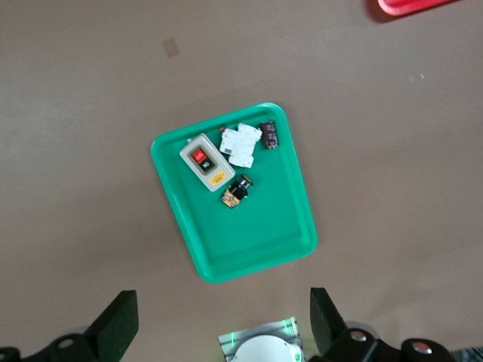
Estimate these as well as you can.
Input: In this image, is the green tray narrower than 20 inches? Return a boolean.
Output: True
